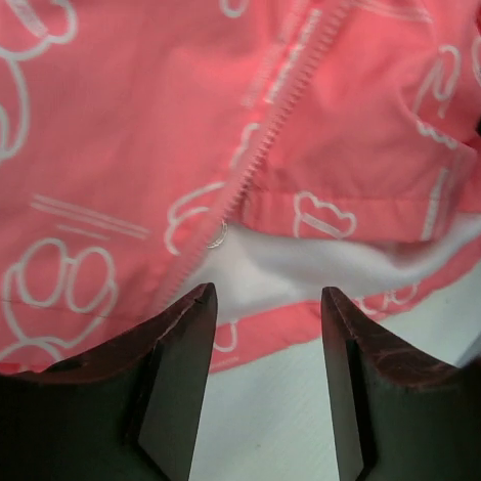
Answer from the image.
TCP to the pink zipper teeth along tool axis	9.8 cm
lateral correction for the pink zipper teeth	Right
